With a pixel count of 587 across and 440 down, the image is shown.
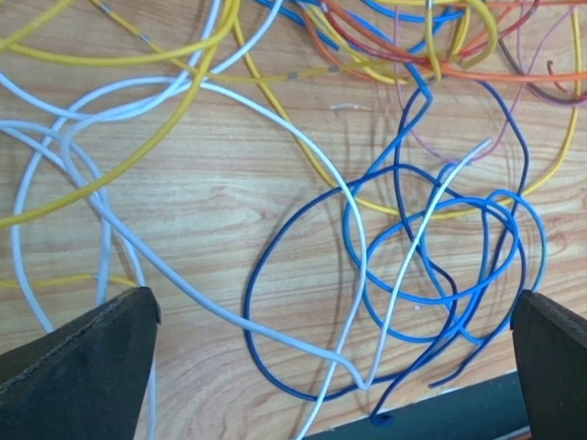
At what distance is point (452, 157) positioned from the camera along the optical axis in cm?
26.4

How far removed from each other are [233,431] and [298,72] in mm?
125

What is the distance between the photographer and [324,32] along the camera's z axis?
0.230m

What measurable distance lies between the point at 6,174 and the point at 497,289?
0.658 feet

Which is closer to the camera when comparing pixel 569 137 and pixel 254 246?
pixel 254 246

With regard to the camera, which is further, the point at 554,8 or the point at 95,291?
the point at 554,8

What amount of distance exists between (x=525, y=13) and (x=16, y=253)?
0.768 ft

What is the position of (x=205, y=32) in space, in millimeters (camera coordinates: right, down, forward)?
(-27, -59, 204)

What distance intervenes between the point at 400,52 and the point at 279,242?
0.292 feet

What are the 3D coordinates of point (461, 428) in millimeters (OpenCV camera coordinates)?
(75, 93, 278)

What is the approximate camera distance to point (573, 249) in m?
0.306

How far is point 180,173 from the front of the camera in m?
0.205

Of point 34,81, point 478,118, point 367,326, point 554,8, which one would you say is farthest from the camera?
point 554,8

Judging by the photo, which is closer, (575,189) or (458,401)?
(458,401)

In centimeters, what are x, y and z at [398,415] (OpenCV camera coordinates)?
(4.3, 8.1, 25.9)

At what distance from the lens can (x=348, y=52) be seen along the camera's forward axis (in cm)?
23.6

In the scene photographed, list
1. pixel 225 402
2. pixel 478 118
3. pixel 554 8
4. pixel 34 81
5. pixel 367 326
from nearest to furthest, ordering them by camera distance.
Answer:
pixel 34 81 < pixel 225 402 < pixel 367 326 < pixel 478 118 < pixel 554 8

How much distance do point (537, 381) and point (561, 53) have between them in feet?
0.724

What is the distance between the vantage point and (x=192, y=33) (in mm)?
207

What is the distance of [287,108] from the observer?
0.735 ft

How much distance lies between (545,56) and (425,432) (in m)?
0.181

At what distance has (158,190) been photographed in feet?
0.660

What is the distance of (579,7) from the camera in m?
0.306
